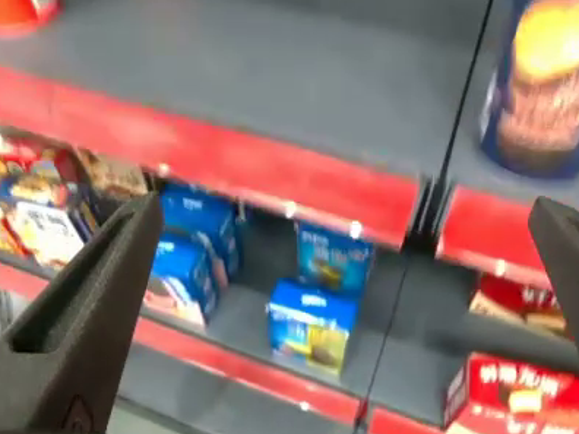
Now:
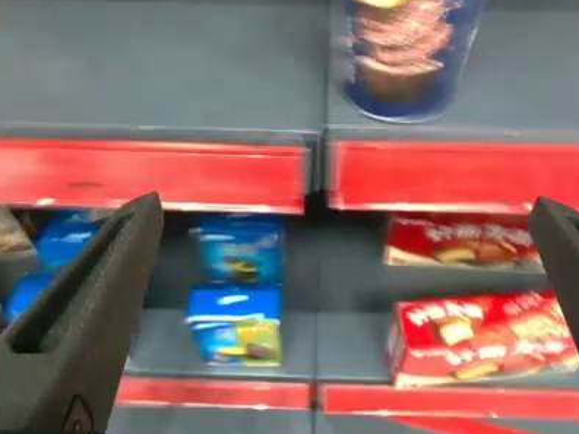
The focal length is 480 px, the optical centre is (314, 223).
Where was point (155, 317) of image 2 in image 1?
[239, 295]
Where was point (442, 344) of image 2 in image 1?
[505, 407]
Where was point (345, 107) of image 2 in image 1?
[470, 153]
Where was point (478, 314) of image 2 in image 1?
[551, 391]
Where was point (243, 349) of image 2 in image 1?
[308, 349]
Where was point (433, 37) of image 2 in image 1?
[578, 112]
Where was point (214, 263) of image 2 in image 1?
[305, 261]
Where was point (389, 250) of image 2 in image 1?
[477, 297]
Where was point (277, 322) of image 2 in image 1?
[346, 333]
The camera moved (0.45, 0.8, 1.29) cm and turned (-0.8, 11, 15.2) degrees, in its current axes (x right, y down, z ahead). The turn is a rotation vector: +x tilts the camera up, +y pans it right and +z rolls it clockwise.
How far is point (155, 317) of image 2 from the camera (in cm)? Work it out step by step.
Same point in image 1: (239, 295)
Lens distortion: small
Corrected for the turn = (239, 295) rotated by (0.8, -11, -15.2) degrees = (164, 322)
Shift in x = 164 - 155 = 9 px, too small to triangulate
Depth: about 64.0 cm
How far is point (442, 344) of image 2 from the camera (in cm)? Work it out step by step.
Same point in image 1: (505, 407)
Lens distortion: small
Corrected for the turn = (505, 407) rotated by (0.8, -11, -15.2) degrees = (442, 347)
Shift in y = 347 - 344 = 3 px, too small to triangulate
Depth: about 50.0 cm
